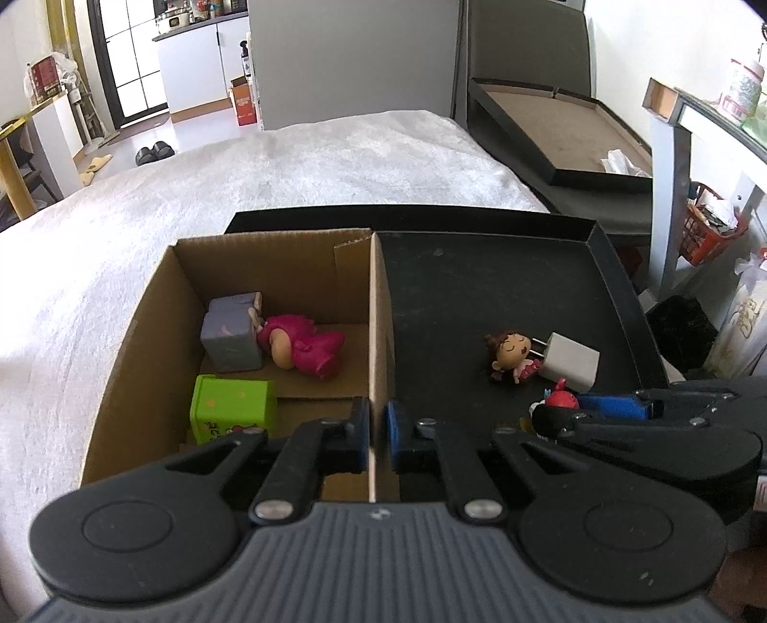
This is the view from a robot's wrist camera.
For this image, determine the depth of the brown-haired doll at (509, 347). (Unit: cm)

24.9 centimeters

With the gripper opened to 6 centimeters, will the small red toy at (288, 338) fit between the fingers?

yes

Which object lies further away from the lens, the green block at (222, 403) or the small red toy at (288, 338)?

the small red toy

